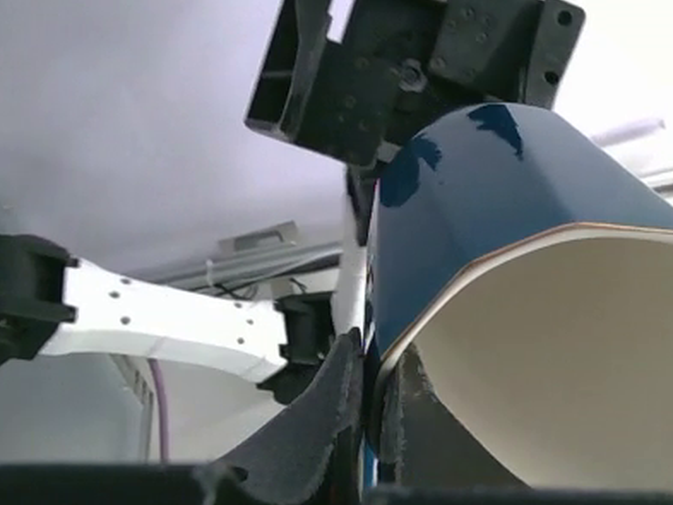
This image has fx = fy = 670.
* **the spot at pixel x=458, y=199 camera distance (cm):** 13.6
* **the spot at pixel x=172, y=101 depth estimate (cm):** 75.4
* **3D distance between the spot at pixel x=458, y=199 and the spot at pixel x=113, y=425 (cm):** 90.6
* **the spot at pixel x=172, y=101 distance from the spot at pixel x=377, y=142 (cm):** 50.1
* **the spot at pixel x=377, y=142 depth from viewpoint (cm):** 30.7
